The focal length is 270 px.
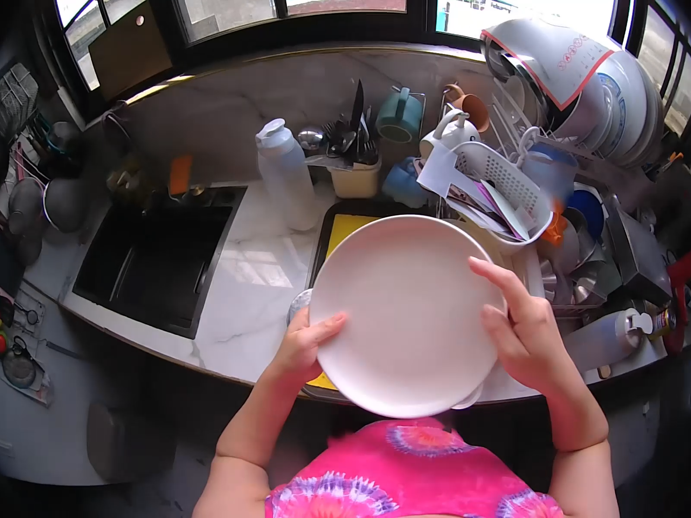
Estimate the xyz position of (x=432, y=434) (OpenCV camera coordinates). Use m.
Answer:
(0.129, 0.261, 0.316)

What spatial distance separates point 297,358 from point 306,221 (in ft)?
1.297

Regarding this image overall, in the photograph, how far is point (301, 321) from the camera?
28.6 centimetres

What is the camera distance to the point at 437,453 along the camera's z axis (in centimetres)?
25.8

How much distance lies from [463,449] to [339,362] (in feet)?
0.698

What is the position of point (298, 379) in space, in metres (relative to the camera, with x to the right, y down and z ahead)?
(-0.055, 0.139, 0.280)

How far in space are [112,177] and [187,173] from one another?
421mm

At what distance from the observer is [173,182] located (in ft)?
2.188

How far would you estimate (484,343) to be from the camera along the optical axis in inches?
8.04

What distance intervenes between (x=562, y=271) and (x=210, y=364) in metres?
0.715

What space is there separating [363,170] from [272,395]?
0.467 meters

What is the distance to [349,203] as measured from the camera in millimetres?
664

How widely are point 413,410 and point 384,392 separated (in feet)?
0.115

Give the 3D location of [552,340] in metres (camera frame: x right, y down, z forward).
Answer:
(0.165, 0.065, 0.157)

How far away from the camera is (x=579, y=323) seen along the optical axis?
406 millimetres

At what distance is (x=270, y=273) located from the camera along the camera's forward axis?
1.906 ft

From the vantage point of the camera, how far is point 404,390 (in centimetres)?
22.7

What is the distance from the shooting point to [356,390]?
24.7 centimetres
